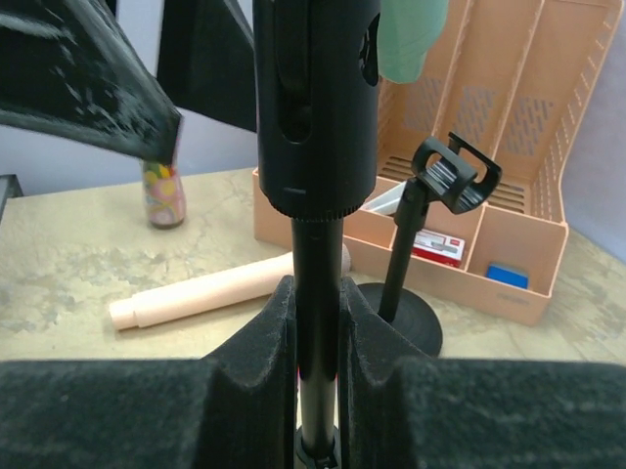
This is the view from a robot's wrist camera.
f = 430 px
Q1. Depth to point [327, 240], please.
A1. Depth: 10.0 cm.

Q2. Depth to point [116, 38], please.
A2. Depth: 10.1 cm.

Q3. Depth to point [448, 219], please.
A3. Depth: 46.6 cm.

